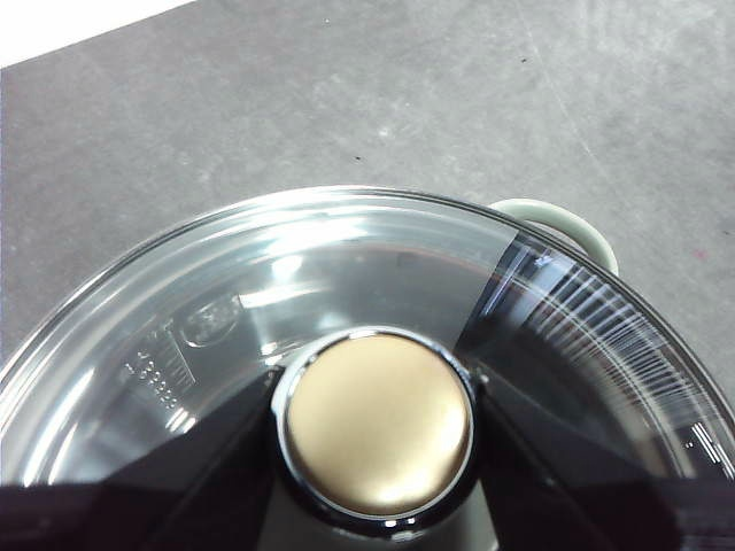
> Quick one: the point at column 23, row 216 or the point at column 62, row 385, which is farther out from the camera?
point at column 23, row 216
> How far is the point at column 59, row 479 from where the picture was taken in mm? Digits only.
163
> At what distance from the camera does the point at column 267, row 532 appear in mm? Digits only.
111
